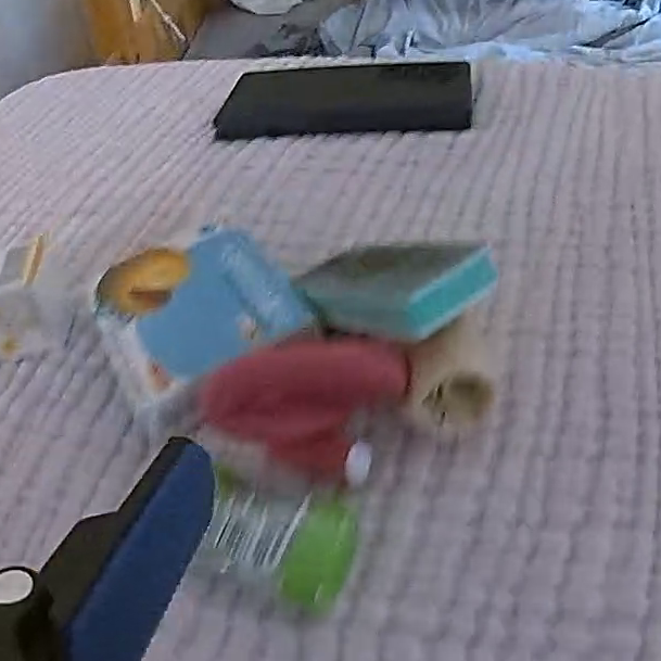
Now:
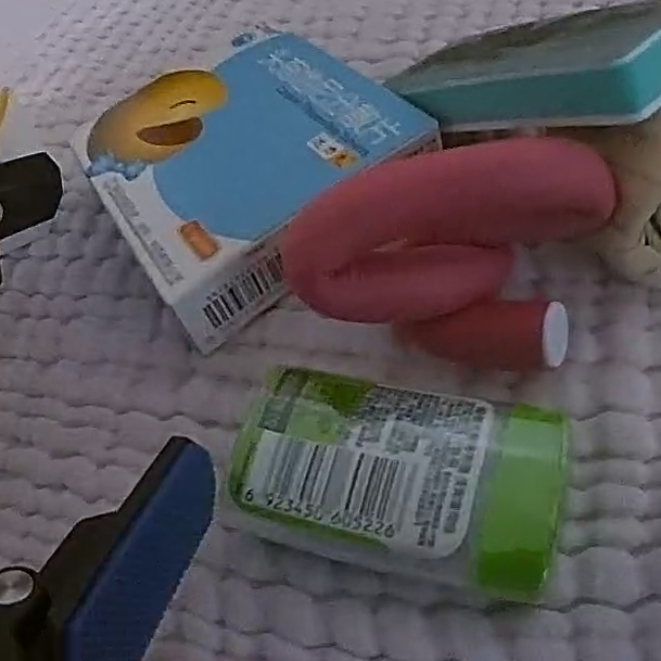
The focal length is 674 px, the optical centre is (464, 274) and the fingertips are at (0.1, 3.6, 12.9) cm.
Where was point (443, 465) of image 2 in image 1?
[270, 531]
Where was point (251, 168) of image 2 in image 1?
[199, 331]
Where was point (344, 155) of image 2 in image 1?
[255, 332]
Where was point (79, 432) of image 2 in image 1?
[69, 485]
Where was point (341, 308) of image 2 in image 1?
[231, 431]
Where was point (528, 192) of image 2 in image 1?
[347, 378]
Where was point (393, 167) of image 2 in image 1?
[269, 353]
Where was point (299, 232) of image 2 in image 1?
[210, 384]
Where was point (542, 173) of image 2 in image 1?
[357, 366]
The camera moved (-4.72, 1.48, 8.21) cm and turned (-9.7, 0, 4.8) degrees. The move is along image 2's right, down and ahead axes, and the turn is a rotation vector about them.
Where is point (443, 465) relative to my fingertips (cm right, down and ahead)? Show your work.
Match in image 1: (270, 531)
Lens distortion: too large to triangulate
Depth by eye: about 11.0 cm
Right of the camera = (x - centre x) * depth / focal length = (443 - 464) * 11.0 / 674 = -0.3 cm
Down from the camera = (y - centre y) * depth / focal length = (465 - 274) * 11.0 / 674 = 3.1 cm
From the fingertips = (right, down, depth) - fingertips = (-0.3, 3.1, 11.0) - (0.1, 3.6, 12.9) = (-0.4, -0.5, -1.9) cm
Between the fingers? yes
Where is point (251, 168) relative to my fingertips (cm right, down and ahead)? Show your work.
Match in image 1: (199, 331)
Lens distortion: too large to triangulate
Depth by eye: about 14.9 cm
Right of the camera: about -4.9 cm
Down from the camera: about -2.4 cm
From the fingertips = (right, down, depth) - fingertips = (-4.9, -2.4, 14.9) - (0.1, 3.6, 12.9) = (-5.0, -6.0, 2.0) cm
Between the fingers? no
